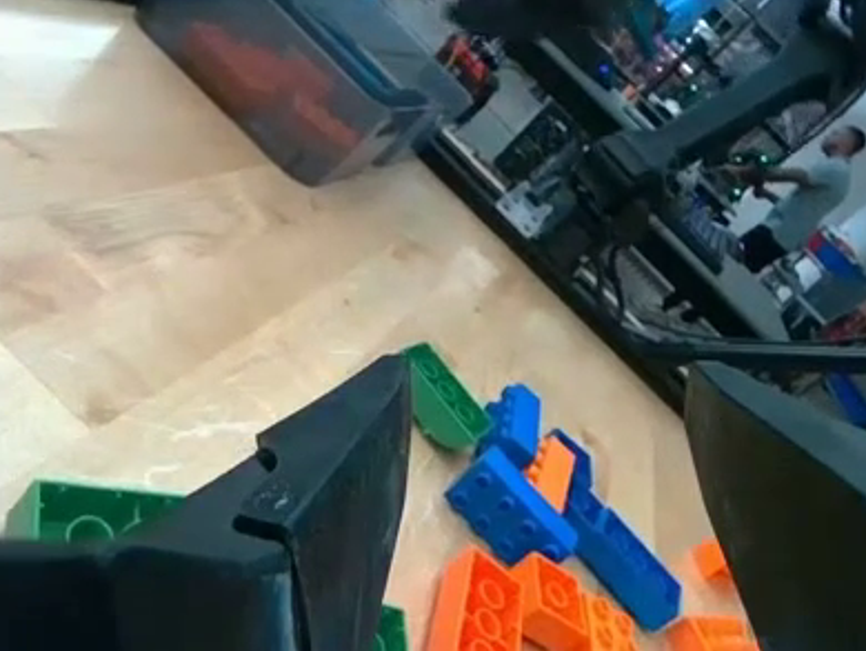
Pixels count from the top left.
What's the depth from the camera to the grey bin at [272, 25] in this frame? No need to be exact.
Approximately 48 cm.

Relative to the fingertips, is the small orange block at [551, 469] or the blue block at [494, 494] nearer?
That would be the blue block.

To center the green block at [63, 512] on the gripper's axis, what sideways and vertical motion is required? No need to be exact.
Correction is 13 cm to the left and 8 cm down.

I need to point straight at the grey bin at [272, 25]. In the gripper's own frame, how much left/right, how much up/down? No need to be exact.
To center the grey bin at [272, 25] on the tool axis, the gripper moves 15 cm to the left and 5 cm up.

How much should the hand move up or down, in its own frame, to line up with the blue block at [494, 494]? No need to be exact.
The up/down move of the end effector in its own frame that lines it up with the blue block at [494, 494] is 17 cm down.

